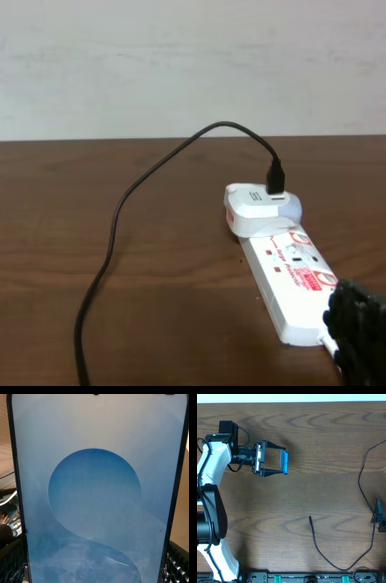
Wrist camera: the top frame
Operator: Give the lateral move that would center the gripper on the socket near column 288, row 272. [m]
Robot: right: 0.124 m
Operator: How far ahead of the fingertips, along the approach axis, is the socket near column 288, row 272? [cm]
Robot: ~17.6 cm
